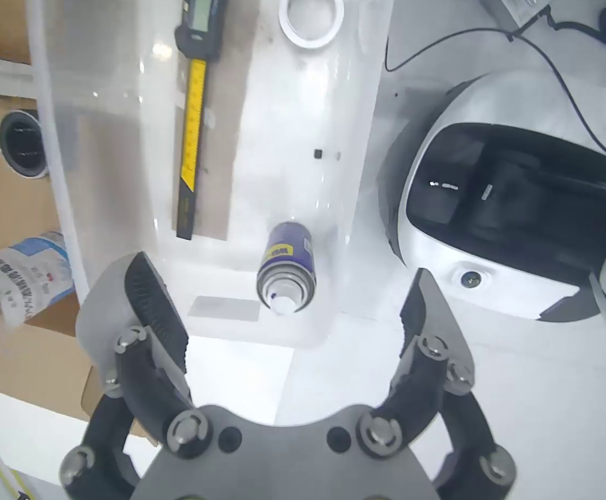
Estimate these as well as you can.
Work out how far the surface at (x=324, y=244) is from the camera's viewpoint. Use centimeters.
27.0cm
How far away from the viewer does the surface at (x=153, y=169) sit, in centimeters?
24.4cm
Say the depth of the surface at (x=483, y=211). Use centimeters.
71.3cm
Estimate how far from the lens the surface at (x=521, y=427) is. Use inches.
52.7in
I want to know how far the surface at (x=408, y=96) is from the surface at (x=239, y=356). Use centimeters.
86.2cm
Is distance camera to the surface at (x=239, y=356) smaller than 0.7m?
Yes
